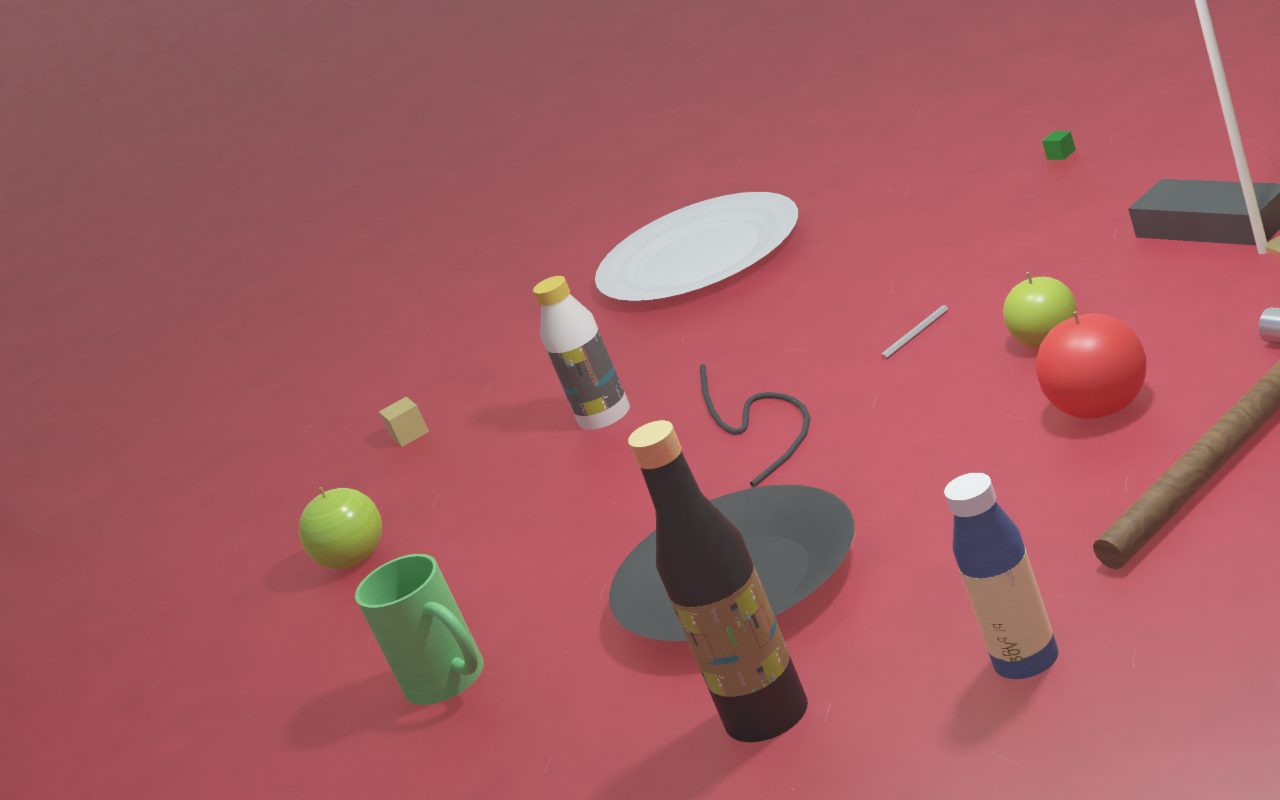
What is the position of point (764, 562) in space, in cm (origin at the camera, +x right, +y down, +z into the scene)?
(9.5, 12.3, 159.4)

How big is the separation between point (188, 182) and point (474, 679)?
164.2 centimetres

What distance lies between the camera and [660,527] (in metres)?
1.354

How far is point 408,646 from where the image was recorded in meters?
1.571

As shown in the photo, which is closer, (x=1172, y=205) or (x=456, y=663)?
(x=456, y=663)

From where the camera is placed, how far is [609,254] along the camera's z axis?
7.230 feet

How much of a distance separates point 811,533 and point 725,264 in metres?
0.562

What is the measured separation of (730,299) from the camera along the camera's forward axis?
80.22 inches

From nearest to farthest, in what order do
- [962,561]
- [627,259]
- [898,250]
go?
1. [962,561]
2. [898,250]
3. [627,259]

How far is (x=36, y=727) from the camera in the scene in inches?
70.43

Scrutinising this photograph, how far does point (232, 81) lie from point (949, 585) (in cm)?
229.1

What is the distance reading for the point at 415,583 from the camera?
5.316 feet

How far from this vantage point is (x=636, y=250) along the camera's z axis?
2.201 m

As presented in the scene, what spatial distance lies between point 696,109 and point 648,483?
1275mm

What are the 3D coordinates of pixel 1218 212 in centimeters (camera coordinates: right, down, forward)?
(48.7, -15.8, 176.7)

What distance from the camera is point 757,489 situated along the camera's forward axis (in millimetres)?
1653

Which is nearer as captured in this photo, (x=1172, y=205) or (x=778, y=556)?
(x=778, y=556)
